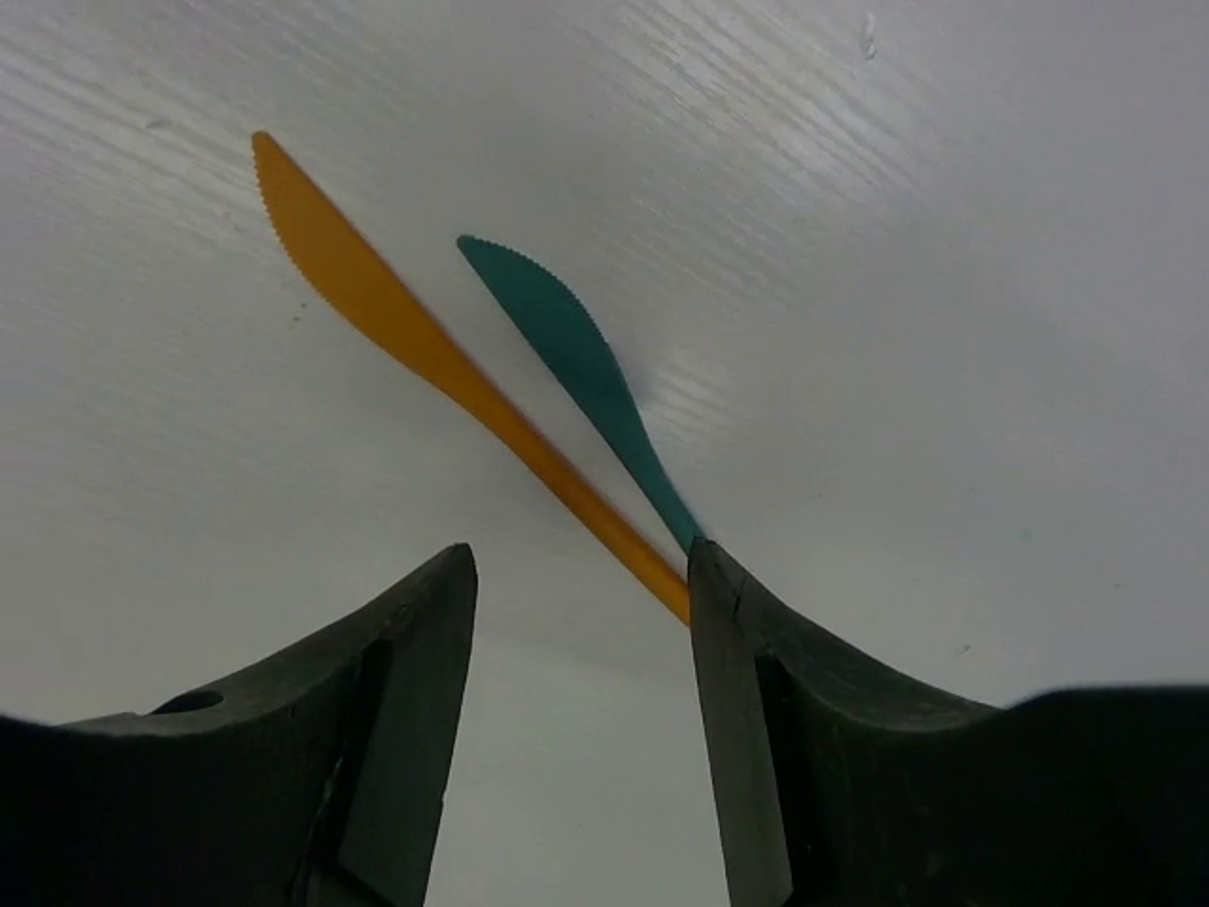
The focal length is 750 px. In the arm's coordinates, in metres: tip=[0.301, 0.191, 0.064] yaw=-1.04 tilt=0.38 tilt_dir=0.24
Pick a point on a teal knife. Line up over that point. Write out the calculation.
Teal knife: at (577, 378)
Going straight down, the gripper lands at: (569, 464)
Gap right in the picture ≈ 0.002 m
Gap up in the picture ≈ 0.023 m
Picture right, in the arm's axes = (cos(yaw), sin(yaw)) = (cos(-1.04), sin(-1.04)) = (0.506, -0.862)
Picture up, in the arm's axes = (-sin(yaw), cos(yaw)) = (0.862, 0.506)
Move = gap right · picture right + gap up · picture up = 0.002 · (0.506, -0.862) + 0.023 · (0.862, 0.506) = (0.021, 0.010) m
New position = tip + move = (0.301, 0.191) + (0.021, 0.010) = (0.322, 0.201) m
Length of the move = √(0.021² + 0.010²) = 0.023 m
Lined up to begin with (within 0.02 m)? 0.023 ≥ 0.02, so no
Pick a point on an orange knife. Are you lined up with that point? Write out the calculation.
Orange knife: at (407, 322)
Going straight down, the gripper lands at: (569, 464)
Gap right in the picture ≈ -0.033 m
Gap up in the picture ≈ 0.038 m
Picture right, in the arm's axes = (cos(yaw), sin(yaw)) = (cos(-1.04), sin(-1.04)) = (0.506, -0.862)
Picture up, in the arm's axes = (-sin(yaw), cos(yaw)) = (0.862, 0.506)
Move = gap right · picture right + gap up · picture up = -0.033 · (0.506, -0.862) + 0.038 · (0.862, 0.506) = (0.016, 0.048) m
New position = tip + move = (0.301, 0.191) + (0.016, 0.048) = (0.317, 0.239) m
Length of the move = √(0.016² + 0.048²) = 0.051 m
Lined up (within 0.02 m)? 0.051 ≥ 0.02, so no
